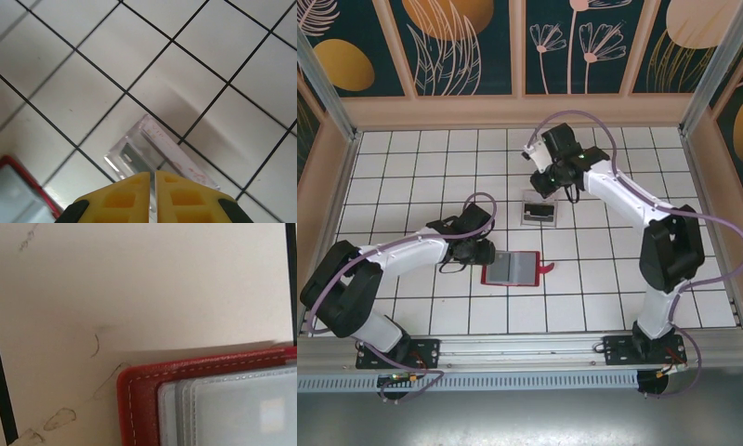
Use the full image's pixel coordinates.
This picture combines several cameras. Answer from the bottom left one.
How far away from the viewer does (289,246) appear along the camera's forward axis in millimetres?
118

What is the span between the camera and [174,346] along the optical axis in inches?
4.45

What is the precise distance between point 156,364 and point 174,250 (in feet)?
0.12

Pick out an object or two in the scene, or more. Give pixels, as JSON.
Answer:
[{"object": "clear sleeves", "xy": [261, 422]}]

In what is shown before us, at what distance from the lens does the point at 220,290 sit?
0.11m

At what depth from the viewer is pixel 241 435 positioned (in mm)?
111

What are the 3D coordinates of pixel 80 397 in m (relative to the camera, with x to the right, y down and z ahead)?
(-0.021, 0.020, 0.108)

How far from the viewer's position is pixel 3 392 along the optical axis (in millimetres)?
103

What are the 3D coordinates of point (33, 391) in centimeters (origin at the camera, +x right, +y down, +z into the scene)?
(-3.5, 1.7, 10.5)

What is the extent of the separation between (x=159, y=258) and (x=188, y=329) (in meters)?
0.02

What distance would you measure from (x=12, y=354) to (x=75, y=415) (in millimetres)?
27

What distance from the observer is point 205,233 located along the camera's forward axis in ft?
0.37

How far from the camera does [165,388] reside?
10.8cm

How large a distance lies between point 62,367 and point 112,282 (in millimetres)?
30

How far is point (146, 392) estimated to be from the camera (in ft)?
0.36
